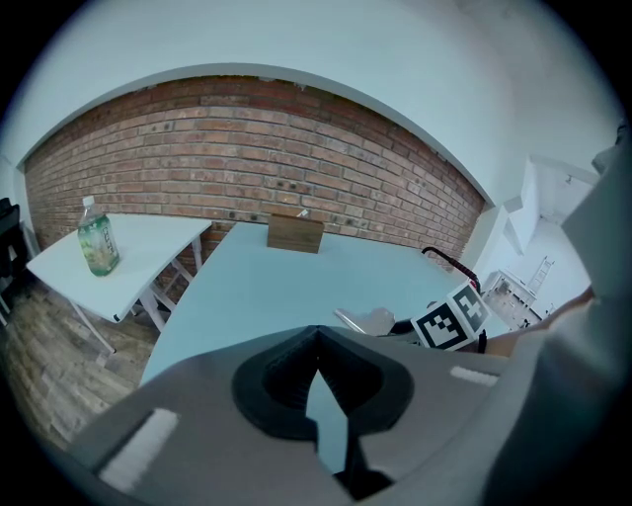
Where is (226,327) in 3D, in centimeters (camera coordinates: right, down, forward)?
(-15.0, 13.4, 22.3)

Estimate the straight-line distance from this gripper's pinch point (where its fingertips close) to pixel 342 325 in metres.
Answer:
0.205

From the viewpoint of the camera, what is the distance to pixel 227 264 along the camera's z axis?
1.232 ft

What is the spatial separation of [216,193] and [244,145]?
24.0cm

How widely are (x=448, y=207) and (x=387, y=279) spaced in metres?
0.950

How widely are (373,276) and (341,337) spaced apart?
0.442 meters

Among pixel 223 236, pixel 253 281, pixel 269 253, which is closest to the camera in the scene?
pixel 253 281

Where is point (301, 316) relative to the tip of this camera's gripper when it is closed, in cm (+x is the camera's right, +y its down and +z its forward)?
(-3.0, 7.9, 17.6)

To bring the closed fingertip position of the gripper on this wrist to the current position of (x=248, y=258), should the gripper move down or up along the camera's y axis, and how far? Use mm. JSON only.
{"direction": "up", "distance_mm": 32}

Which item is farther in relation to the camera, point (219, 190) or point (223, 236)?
point (223, 236)

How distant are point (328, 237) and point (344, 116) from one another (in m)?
0.576

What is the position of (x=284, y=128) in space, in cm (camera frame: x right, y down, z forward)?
(-11.5, -51.4, 51.6)

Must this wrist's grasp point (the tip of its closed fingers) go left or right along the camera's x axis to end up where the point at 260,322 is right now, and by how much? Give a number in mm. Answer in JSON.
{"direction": "left", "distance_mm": 104}

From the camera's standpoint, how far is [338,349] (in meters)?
0.080

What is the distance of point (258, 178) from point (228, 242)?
12.50 inches

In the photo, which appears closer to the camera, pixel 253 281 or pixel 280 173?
pixel 253 281

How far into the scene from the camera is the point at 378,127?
565 millimetres

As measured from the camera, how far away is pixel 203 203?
58.1cm

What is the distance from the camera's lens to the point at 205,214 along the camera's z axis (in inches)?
23.94

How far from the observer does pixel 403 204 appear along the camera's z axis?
2.574 ft

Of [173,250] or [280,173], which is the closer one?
[173,250]

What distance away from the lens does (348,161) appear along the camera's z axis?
631 millimetres

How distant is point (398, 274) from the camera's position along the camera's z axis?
1.755 feet

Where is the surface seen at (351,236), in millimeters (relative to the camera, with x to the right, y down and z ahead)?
(217, -82, 819)

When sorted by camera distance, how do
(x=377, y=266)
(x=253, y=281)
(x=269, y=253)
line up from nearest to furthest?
1. (x=253, y=281)
2. (x=269, y=253)
3. (x=377, y=266)

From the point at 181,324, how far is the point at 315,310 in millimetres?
261

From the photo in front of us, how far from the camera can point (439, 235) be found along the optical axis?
97.3 centimetres
